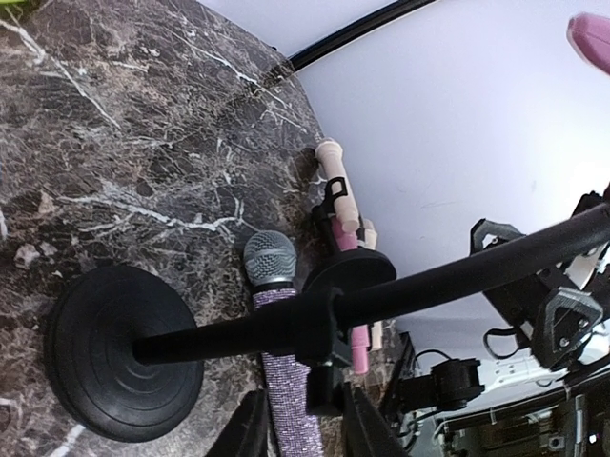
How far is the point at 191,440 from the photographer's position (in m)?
0.187

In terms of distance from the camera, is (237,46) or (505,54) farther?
(505,54)

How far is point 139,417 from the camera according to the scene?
15.3 cm

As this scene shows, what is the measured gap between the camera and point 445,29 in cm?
61.1

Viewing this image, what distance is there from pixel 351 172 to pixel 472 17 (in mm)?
493

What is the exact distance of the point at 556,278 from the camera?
0.719ft

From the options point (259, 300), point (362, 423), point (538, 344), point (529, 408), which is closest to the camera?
point (362, 423)

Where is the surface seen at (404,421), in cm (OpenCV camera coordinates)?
(19.2, 34.1, 49.3)

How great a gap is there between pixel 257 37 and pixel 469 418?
3.423 ft

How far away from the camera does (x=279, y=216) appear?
0.405m

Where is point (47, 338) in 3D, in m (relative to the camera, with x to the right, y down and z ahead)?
(-0.133, 0.058, 0.132)

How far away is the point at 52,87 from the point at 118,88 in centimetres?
6.7

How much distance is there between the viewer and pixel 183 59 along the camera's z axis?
0.337 metres

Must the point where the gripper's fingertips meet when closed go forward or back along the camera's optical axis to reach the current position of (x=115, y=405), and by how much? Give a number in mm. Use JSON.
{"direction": "forward", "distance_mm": 51}

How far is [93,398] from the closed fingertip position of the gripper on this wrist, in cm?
12.3

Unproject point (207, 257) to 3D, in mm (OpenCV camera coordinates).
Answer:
(-77, 24, 273)

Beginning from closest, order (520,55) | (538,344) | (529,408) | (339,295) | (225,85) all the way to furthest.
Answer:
(339,295) → (538,344) → (225,85) → (520,55) → (529,408)

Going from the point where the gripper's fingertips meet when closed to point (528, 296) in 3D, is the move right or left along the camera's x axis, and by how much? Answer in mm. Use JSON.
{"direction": "right", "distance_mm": 206}

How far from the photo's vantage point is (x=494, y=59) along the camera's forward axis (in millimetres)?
571

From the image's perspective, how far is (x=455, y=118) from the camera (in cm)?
63.4

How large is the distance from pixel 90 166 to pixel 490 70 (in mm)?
758

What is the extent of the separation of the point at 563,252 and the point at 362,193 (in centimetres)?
68.1

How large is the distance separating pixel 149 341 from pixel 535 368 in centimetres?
59.5

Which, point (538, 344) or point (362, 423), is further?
point (538, 344)

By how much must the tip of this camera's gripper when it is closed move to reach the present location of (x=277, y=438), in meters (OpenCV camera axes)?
(-0.020, 0.131, 0.158)

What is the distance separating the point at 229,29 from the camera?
474mm

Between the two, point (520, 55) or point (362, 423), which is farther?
point (520, 55)
